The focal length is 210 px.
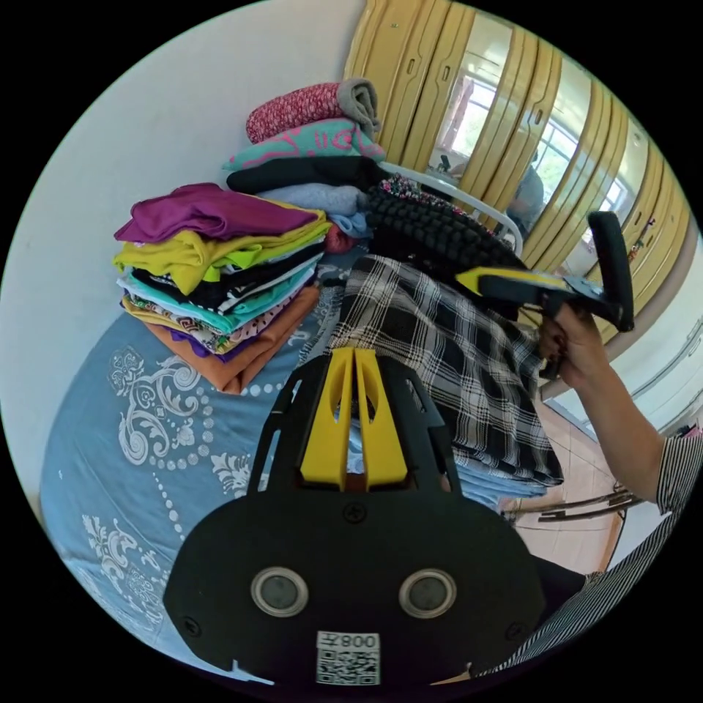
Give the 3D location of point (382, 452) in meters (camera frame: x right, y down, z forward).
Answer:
(0.010, 0.034, 0.069)

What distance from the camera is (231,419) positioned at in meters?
0.321

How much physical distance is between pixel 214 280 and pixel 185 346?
0.200 meters

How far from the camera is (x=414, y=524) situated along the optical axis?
4.3 centimetres

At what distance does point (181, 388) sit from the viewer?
0.325 metres

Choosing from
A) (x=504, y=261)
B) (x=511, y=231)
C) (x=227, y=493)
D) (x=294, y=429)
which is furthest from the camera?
(x=511, y=231)

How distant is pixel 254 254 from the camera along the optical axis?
0.788 feet

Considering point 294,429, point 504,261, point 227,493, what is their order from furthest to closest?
point 504,261 → point 227,493 → point 294,429

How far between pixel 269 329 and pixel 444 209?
45.1cm

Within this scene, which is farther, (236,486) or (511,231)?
(511,231)

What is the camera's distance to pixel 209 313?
254 mm

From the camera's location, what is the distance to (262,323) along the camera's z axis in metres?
0.344

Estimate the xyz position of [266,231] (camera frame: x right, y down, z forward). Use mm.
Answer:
(-142, -200, 271)

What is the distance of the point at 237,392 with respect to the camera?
325 mm

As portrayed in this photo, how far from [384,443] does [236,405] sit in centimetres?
35.4

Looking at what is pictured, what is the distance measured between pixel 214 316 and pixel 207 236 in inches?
4.49

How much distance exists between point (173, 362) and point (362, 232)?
596 millimetres

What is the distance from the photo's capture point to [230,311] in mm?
262

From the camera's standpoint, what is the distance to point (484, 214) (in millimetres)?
582

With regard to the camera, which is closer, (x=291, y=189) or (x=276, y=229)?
(x=276, y=229)

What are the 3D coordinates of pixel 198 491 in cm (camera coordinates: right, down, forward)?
(-27.0, 22.9, 24.4)

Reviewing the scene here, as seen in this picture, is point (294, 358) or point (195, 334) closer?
point (195, 334)

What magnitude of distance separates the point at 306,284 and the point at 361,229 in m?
0.242
